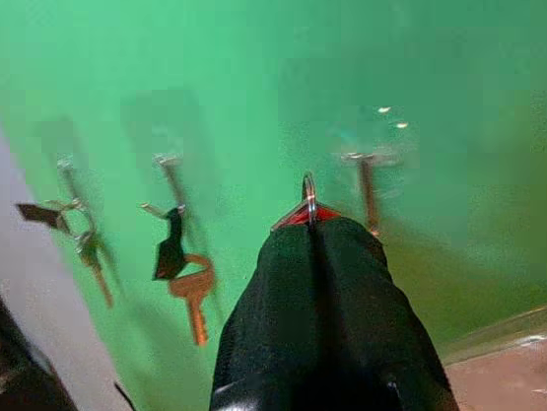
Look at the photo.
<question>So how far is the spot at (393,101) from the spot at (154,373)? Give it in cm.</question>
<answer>Close to 28.3cm.</answer>
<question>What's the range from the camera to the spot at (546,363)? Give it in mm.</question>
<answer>102mm.</answer>
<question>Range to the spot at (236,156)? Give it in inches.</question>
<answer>The depth is 5.7in.</answer>
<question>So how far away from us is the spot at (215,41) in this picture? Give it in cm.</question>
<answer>12.8cm or so.</answer>
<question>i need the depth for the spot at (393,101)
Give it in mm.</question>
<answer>The spot at (393,101) sits about 100mm away.</answer>
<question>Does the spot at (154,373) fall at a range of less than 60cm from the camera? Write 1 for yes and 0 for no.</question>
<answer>1</answer>
